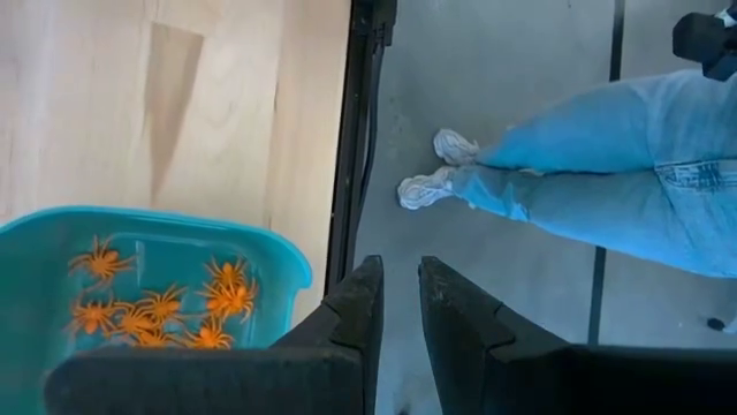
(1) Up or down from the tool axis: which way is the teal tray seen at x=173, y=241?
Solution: down
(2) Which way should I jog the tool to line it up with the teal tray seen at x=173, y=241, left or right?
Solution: left
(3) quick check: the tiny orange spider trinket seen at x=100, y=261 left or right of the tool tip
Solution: left
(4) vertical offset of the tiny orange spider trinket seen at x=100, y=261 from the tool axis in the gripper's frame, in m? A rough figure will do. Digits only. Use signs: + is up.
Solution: -0.05
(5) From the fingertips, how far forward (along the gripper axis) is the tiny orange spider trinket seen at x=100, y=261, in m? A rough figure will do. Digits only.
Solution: 0.10
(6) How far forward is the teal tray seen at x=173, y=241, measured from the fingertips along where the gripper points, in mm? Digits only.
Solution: 124
